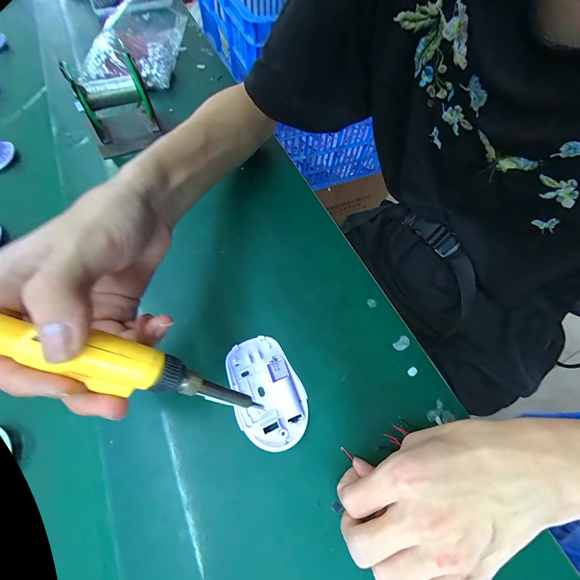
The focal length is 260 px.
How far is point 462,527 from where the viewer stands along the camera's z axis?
0.149m

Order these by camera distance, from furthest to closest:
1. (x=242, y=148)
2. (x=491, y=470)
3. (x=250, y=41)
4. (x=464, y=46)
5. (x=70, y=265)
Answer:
1. (x=250, y=41)
2. (x=242, y=148)
3. (x=464, y=46)
4. (x=491, y=470)
5. (x=70, y=265)

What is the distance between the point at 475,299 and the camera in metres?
0.320

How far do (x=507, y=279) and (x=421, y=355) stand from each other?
13.1cm

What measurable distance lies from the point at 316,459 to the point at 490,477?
12.1cm

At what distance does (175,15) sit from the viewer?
518mm

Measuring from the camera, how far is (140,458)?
8.24 inches

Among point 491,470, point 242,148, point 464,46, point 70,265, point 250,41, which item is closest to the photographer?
point 70,265

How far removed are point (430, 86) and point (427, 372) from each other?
274mm

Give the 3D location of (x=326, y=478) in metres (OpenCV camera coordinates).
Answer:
(0.030, 0.156, 0.215)

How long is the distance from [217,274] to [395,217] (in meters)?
0.280

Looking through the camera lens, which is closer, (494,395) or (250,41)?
(494,395)

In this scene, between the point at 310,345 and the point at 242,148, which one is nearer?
the point at 310,345

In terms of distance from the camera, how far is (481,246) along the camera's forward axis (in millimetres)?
308

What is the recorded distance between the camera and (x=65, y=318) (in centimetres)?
10.6

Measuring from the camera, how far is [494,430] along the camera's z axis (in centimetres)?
17.5

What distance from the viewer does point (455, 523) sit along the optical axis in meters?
0.150

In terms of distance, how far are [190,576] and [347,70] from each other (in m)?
0.457

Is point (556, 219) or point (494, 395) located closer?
point (556, 219)

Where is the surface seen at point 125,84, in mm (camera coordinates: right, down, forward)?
(-207, -258, 326)

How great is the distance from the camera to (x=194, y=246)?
298 mm

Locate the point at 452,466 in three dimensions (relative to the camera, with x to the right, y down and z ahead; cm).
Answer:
(10.2, 11.1, 16.3)

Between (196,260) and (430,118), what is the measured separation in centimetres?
28.8
